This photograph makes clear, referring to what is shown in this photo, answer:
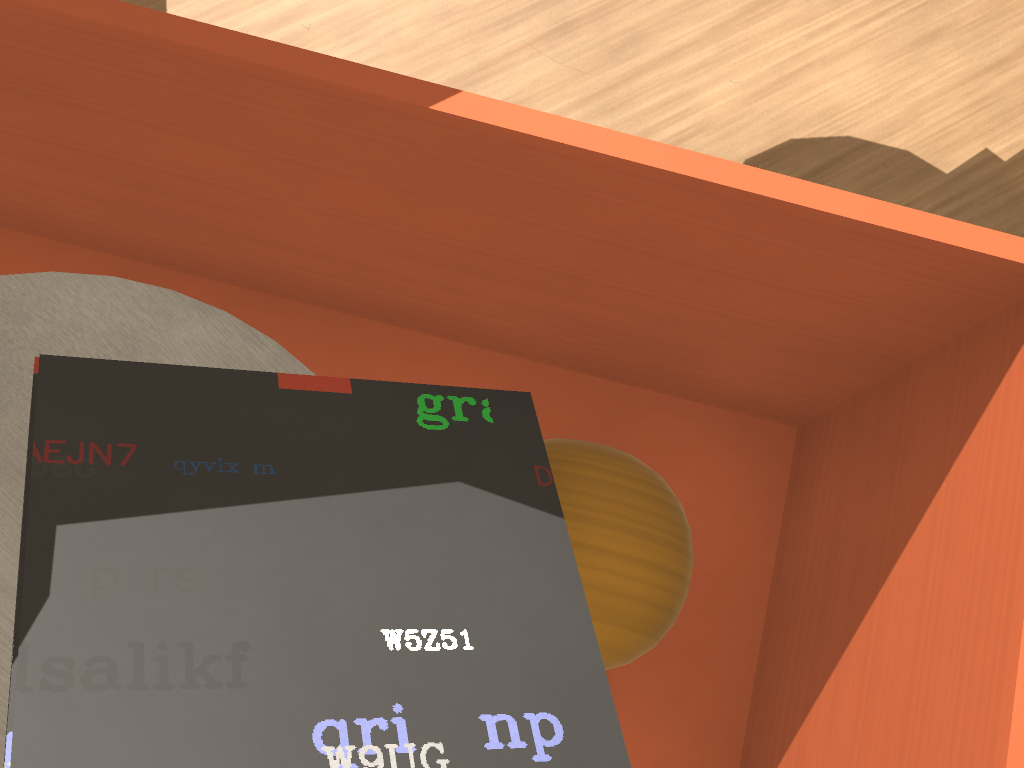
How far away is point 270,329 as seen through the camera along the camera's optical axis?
15.89 inches

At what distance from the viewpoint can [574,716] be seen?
0.27 m

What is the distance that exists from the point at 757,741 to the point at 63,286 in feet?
0.81

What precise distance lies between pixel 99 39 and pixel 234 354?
4.50 inches

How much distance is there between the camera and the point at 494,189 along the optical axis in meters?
0.28

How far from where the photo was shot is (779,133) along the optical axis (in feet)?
1.46

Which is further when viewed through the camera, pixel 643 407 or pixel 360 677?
pixel 643 407

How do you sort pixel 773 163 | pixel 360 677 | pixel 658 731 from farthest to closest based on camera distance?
1. pixel 773 163
2. pixel 658 731
3. pixel 360 677

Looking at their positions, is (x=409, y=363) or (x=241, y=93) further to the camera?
(x=409, y=363)

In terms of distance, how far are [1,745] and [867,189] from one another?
337 millimetres

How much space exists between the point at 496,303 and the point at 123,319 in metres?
0.11

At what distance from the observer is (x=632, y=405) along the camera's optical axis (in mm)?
411

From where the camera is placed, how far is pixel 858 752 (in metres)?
0.30

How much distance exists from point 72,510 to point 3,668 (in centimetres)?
7.1

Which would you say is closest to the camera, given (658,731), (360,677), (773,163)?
(360,677)

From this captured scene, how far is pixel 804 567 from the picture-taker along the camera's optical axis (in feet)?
1.22

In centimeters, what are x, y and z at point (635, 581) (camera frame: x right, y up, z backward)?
(3.4, -5.4, -32.8)

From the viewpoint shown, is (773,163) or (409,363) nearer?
(409,363)

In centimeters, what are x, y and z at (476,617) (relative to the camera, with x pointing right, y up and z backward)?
(-0.8, -5.4, -27.7)

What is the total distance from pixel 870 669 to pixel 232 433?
0.17 m

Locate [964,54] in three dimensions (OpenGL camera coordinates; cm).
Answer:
(17.4, 12.6, -46.1)

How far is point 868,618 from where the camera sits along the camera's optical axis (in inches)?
12.31

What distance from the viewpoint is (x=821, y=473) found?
0.38 metres
